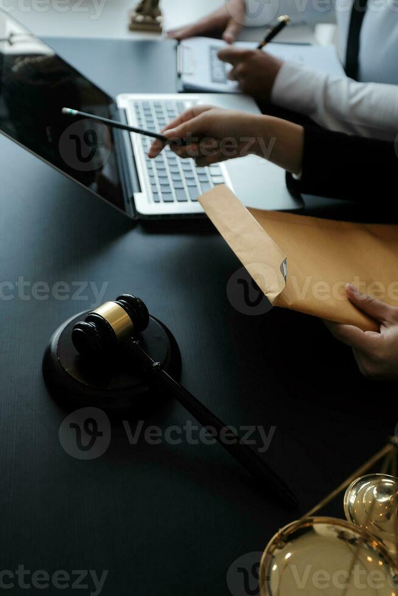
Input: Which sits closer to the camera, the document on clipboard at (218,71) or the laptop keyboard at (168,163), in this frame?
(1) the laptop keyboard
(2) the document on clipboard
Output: (1) the laptop keyboard
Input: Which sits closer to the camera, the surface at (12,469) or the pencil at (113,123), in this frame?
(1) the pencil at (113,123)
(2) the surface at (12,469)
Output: (2) the surface at (12,469)
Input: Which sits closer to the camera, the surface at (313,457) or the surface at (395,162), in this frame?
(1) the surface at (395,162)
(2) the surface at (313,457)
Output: (2) the surface at (313,457)
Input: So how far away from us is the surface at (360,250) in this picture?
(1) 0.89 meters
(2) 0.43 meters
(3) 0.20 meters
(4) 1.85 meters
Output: (1) 0.89 meters
